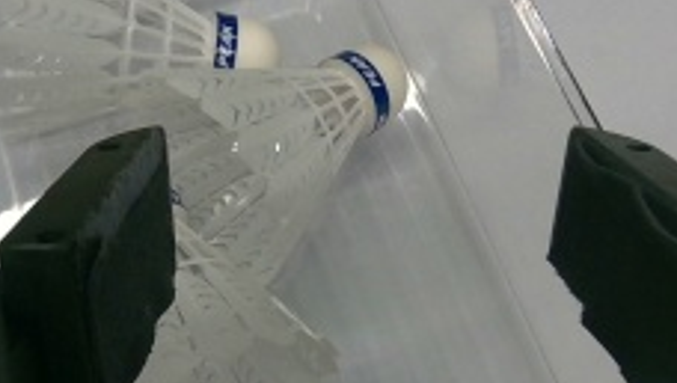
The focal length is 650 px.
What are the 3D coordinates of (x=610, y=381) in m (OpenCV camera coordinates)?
(0.083, 0.058, 0.198)

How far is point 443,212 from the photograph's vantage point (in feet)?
0.687

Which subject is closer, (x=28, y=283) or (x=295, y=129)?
(x=28, y=283)

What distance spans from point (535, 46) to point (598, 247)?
0.495ft

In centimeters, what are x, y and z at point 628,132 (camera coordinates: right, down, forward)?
(10.0, -2.1, 22.6)

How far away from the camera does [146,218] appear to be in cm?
9.6

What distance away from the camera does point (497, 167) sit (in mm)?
217

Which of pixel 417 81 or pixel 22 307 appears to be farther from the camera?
pixel 417 81

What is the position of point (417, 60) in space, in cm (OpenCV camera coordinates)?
(2.7, -4.6, 22.7)

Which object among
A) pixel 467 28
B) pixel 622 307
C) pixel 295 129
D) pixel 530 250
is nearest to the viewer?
pixel 622 307

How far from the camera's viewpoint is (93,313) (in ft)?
0.247

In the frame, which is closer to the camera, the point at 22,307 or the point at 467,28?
the point at 22,307

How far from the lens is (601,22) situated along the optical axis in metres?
0.240

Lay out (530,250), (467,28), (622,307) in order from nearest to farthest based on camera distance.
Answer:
(622,307), (530,250), (467,28)

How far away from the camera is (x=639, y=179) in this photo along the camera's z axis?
0.093m

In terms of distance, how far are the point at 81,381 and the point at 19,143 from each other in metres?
0.149

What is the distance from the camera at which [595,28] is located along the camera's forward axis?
0.239 metres

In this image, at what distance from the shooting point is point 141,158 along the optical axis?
96mm

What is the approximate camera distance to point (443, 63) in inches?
8.96

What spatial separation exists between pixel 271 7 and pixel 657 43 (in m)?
0.142

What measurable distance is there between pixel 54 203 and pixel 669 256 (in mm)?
80

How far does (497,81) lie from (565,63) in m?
0.027

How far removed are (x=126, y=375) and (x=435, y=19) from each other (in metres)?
0.183
